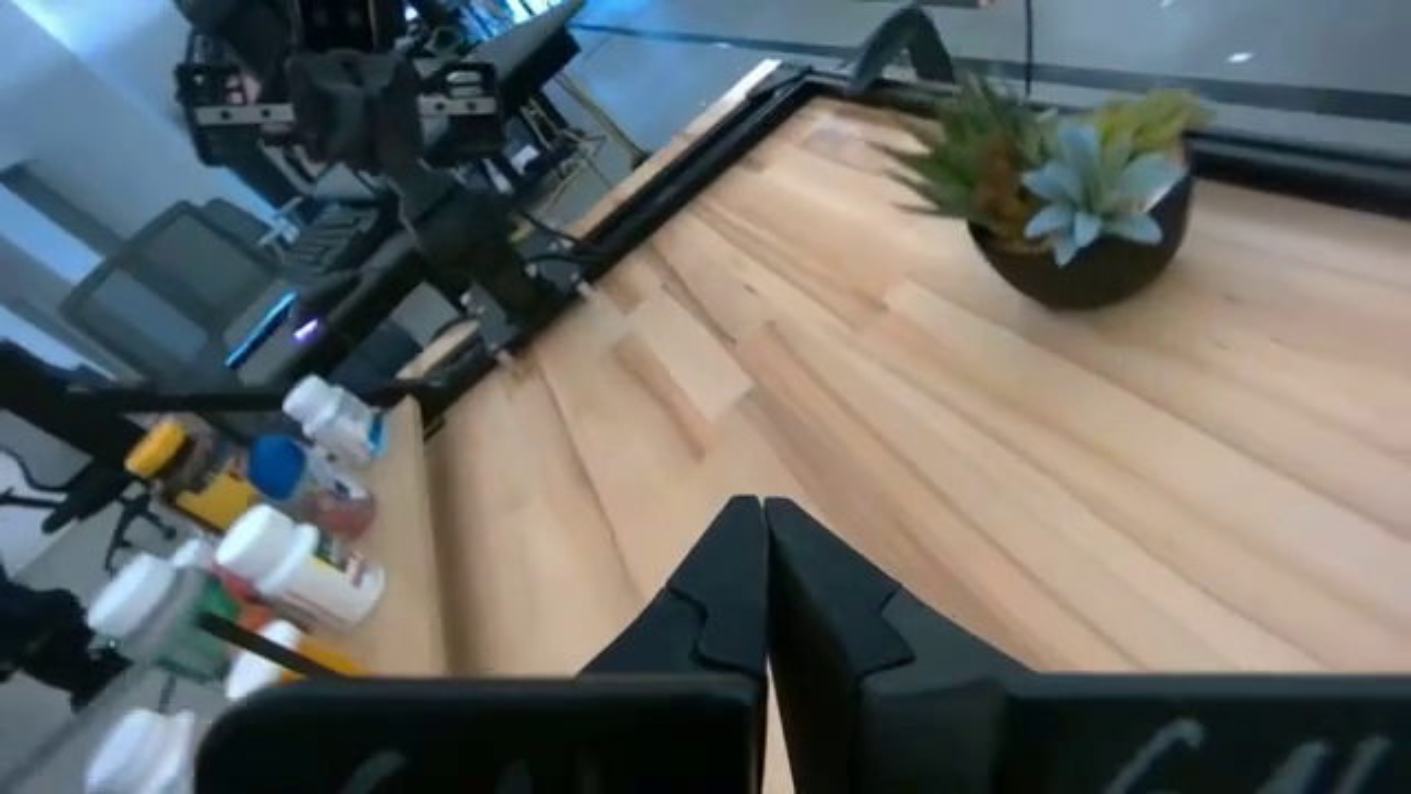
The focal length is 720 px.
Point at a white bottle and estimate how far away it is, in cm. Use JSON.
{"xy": [300, 565], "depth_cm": 45.4}
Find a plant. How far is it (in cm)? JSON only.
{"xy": [1099, 186], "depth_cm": 30.6}
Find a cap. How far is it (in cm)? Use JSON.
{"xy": [144, 581], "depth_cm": 44.6}
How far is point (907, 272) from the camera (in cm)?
47.9
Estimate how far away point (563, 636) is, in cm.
43.8
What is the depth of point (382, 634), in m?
0.466
